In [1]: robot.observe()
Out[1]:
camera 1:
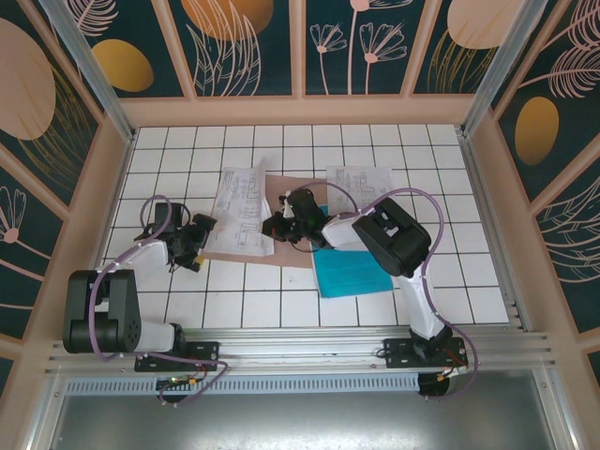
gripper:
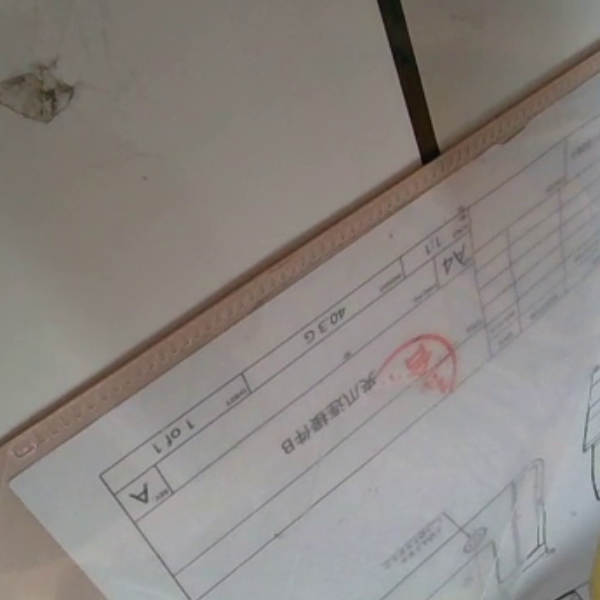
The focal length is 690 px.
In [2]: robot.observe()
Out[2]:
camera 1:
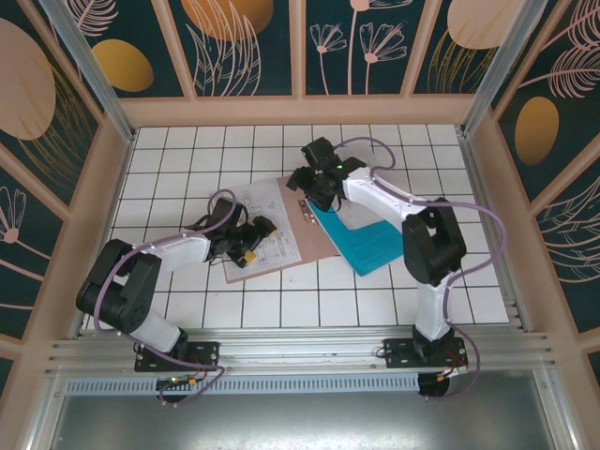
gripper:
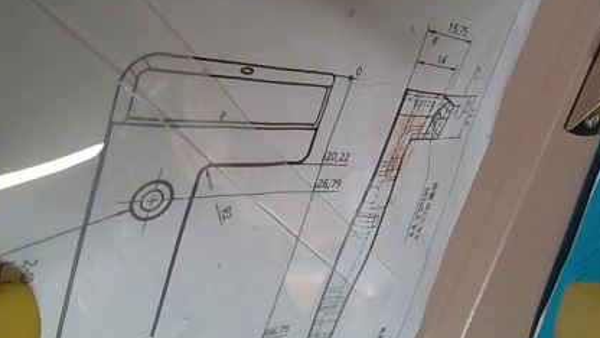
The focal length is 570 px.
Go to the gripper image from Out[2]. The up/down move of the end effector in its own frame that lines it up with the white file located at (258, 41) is 3.8 cm up.
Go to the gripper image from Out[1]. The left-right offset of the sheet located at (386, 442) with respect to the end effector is 2.8 cm right.
